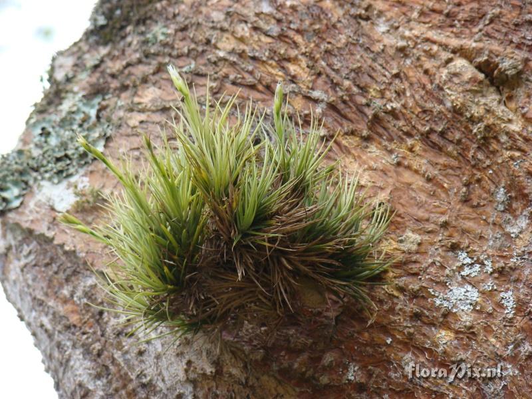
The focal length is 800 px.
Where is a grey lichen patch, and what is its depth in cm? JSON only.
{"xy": [457, 298], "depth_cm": 34.0}
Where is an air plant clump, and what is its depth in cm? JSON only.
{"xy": [235, 221], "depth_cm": 32.4}
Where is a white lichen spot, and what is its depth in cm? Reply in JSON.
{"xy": [60, 192], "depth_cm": 42.1}
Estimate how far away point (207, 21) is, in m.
0.43
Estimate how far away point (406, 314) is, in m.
0.34
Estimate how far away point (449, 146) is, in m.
0.37
